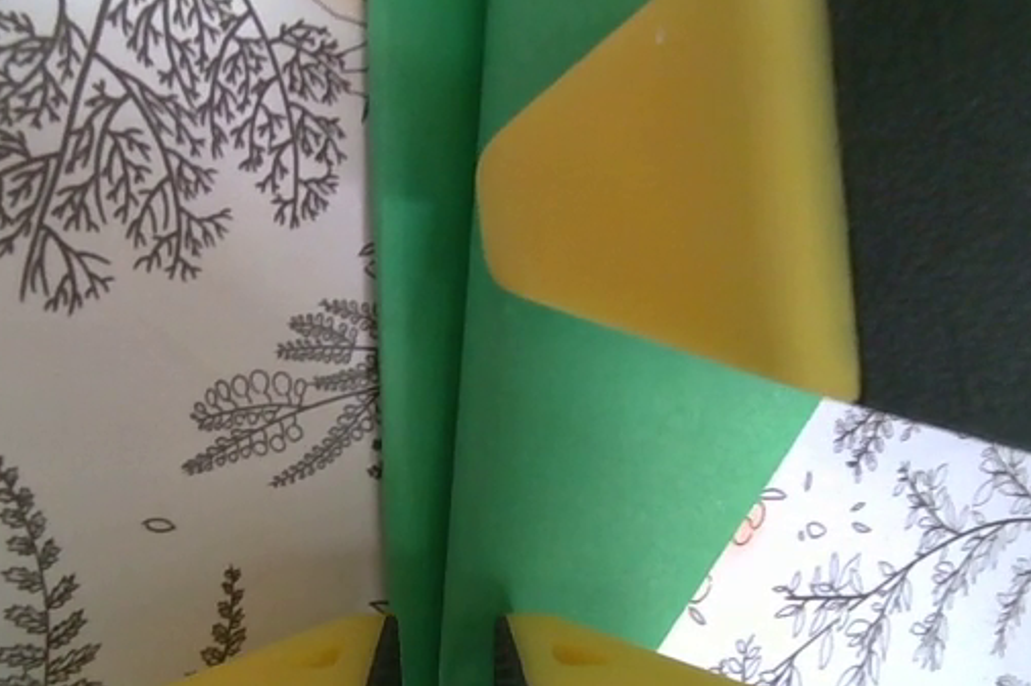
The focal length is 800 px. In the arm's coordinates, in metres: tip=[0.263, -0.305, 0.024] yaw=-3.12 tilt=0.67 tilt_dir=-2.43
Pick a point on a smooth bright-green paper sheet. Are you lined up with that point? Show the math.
Smooth bright-green paper sheet: at (615, 456)
Spot straight below the gripper: (431, 636)
Error right in the image ≈ 0.016 m
Error up in the image ≈ 0.023 m
Image right, in the arm's axes = (cos(yaw), sin(yaw)) = (cos(-3.12), sin(-3.12)) = (-1.000, -0.022)
Image up, in the arm's axes = (-sin(yaw), cos(yaw)) = (0.022, -1.000)
Move = error right × image right + error up × image up = 0.016 × (-1.000, -0.022) + 0.023 × (0.022, -1.000) = (-0.015, -0.023) m
Target = tip + move = (0.263, -0.305) + (-0.015, -0.023) = (0.248, -0.328) m
Length of the move = √((-0.015)² + (-0.023)²) = 0.027 m
Lined up (within 0.02 m)? 0.027 ≥ 0.02, so no
